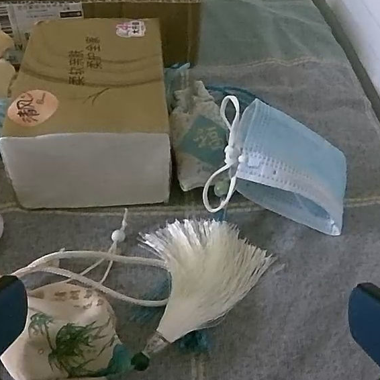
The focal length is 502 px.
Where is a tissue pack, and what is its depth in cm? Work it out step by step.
Position in the image: (93, 125)
Endpoints: (5, 117), (167, 109)
Apparent size = √((167 - 5)² + (117 - 109)²) = 162 px
Actual size ≈ 9.2 cm
Distance from the camera = focal length × actual size / apparent size = 502 × 9.2 / 162 = 28.5 cm
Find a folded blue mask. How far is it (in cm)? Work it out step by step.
Position in the image: (288, 165)
Endpoints: (272, 211), (289, 117)
Apparent size = √((289 - 272)² + (211 - 117)²) = 96 px
Actual size ≈ 5.6 cm
Distance from the camera = focal length × actual size / apparent size = 502 × 5.6 / 96 = 29.3 cm
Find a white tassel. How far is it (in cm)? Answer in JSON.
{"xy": [207, 266], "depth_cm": 26.4}
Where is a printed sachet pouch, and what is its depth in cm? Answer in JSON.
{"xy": [66, 346], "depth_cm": 19.8}
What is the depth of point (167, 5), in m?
0.36
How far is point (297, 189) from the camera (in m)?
0.27
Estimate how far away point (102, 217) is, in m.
0.30
